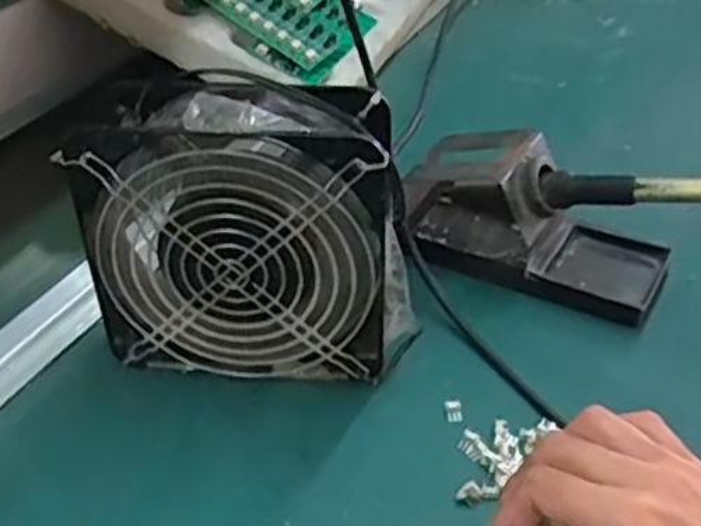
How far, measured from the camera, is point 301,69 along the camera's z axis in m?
0.673

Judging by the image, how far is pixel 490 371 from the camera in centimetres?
46.1

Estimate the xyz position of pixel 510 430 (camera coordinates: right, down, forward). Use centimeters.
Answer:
(8.0, 8.4, 42.6)

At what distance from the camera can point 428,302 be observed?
1.625 ft

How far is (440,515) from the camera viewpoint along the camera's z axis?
0.392m

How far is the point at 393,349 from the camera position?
0.452 m

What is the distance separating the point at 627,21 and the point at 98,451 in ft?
2.252

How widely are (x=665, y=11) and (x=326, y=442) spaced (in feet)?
2.137

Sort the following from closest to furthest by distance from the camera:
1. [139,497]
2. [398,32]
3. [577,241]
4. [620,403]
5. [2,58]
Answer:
[139,497], [620,403], [577,241], [2,58], [398,32]

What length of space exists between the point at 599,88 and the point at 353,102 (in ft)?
1.333

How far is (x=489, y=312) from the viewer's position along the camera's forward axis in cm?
50.5

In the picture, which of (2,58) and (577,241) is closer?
(577,241)

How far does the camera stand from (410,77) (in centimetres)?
76.7

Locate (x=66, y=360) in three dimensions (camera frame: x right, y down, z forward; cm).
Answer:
(-15.8, 5.4, 46.7)

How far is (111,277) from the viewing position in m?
0.430

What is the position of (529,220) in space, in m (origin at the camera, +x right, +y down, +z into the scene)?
(0.105, -0.025, 0.501)

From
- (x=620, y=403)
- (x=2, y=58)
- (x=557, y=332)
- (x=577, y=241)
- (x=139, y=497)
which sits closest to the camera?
(x=139, y=497)

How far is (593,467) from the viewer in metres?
0.341

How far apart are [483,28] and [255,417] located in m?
0.545

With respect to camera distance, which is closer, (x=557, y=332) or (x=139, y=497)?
(x=139, y=497)

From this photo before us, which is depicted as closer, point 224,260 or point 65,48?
point 224,260

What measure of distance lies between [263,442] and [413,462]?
2.98 inches
